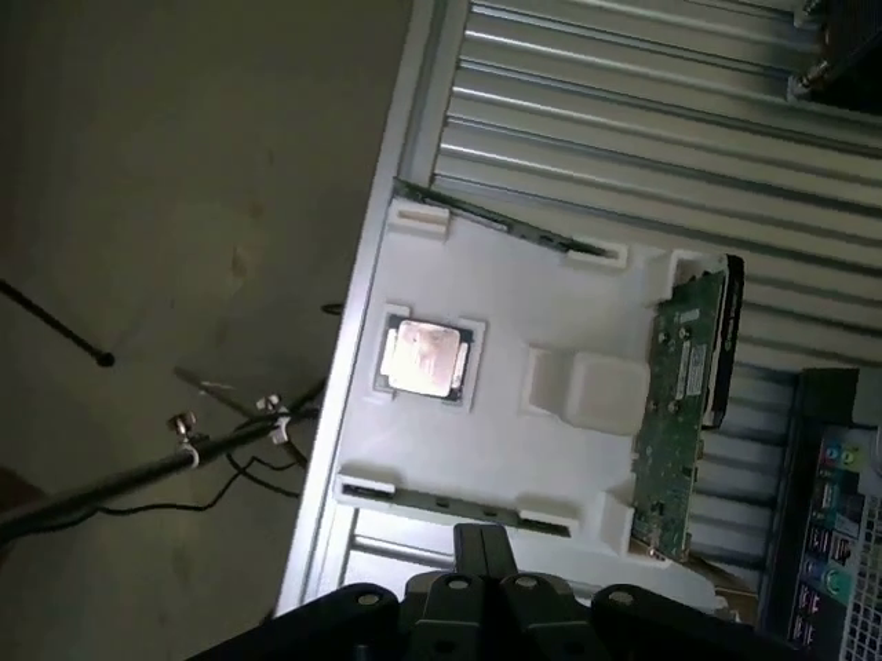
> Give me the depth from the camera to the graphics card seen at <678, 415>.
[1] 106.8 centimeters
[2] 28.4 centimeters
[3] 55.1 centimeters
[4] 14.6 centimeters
2
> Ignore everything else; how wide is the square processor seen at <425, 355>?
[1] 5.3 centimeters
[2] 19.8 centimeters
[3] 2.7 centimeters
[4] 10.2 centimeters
1
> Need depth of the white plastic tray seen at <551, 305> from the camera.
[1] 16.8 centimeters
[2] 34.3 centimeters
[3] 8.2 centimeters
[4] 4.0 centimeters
2
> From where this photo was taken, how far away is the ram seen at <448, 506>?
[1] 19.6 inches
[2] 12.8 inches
2
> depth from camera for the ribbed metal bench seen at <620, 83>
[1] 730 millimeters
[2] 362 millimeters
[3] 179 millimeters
2
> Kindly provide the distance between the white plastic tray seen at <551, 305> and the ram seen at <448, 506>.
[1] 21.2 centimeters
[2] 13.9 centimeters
2
